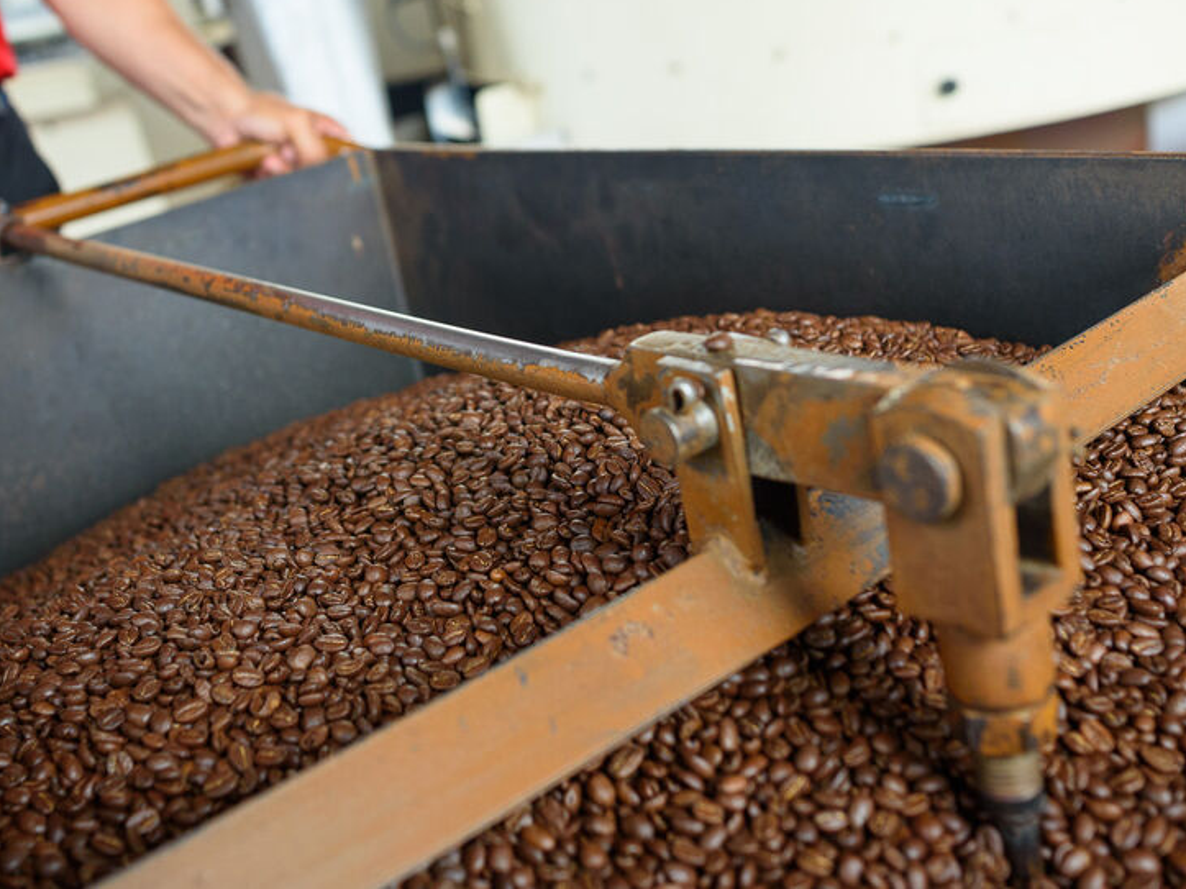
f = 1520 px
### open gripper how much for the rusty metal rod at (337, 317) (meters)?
about 0.020m

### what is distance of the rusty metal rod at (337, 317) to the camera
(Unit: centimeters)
about 87.9cm

